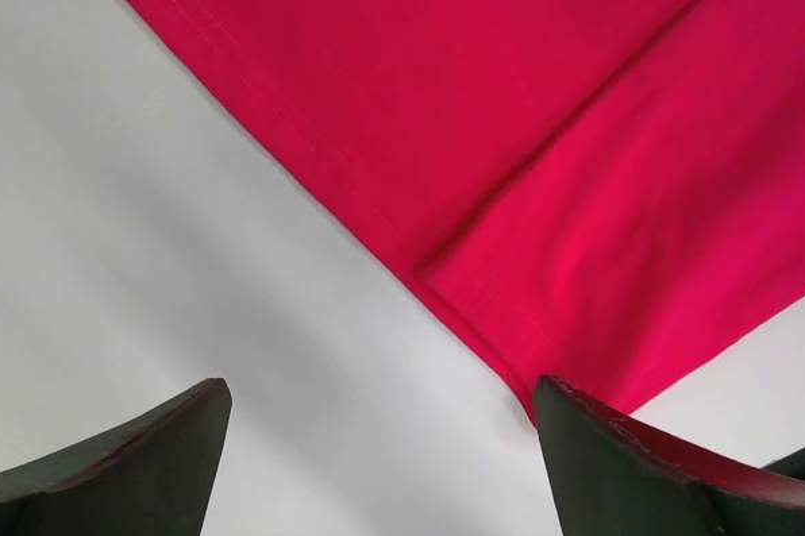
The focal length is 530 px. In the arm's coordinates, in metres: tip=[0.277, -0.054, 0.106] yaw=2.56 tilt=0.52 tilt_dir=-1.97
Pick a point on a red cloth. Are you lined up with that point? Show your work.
Red cloth: at (580, 174)
Going straight down, the gripper lands at: (401, 281)
Gap right in the image ≈ 0.073 m
Gap up in the image ≈ 0.047 m
Image right, in the arm's axes = (cos(yaw), sin(yaw)) = (cos(2.56), sin(2.56)) = (-0.836, 0.549)
Image up, in the arm's axes = (-sin(yaw), cos(yaw)) = (-0.549, -0.836)
Move = gap right · image right + gap up · image up = 0.073 · (-0.836, 0.549) + 0.047 · (-0.549, -0.836) = (-0.087, 0.001) m
New position = tip + move = (0.277, -0.054) + (-0.087, 0.001) = (0.190, -0.053) m
Length of the move = √((-0.087)² + 0.001²) = 0.087 m
Lined up (within 0.02 m)? 0.087 ≥ 0.02, so no
